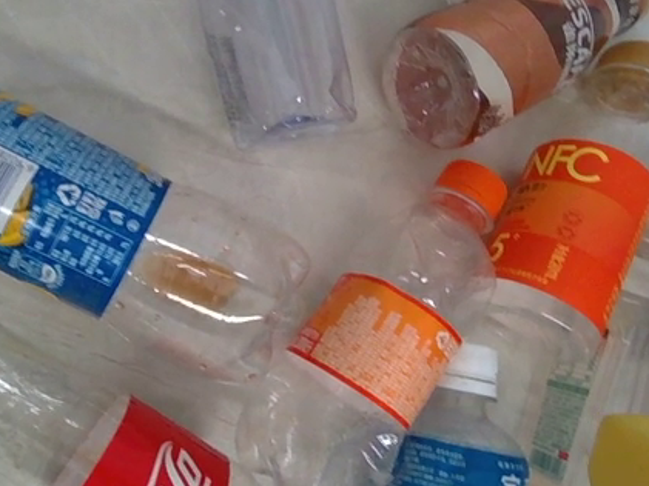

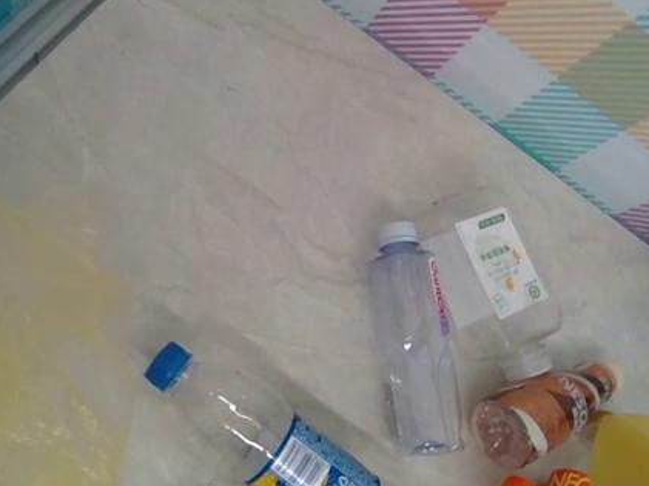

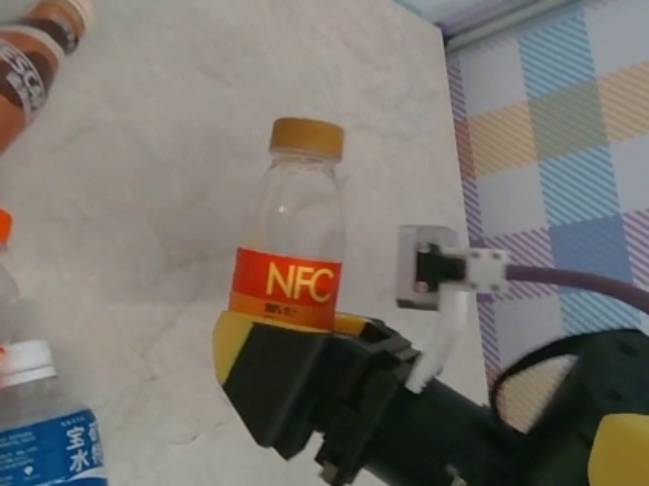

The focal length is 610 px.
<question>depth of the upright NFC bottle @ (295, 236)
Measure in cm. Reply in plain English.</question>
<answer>The upright NFC bottle @ (295, 236) appears at a camera distance of 29.9 centimeters.</answer>
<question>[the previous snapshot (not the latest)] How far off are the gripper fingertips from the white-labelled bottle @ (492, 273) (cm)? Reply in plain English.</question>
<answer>From the end effector fingertips to the white-labelled bottle @ (492, 273) it is 44.7 centimeters.</answer>
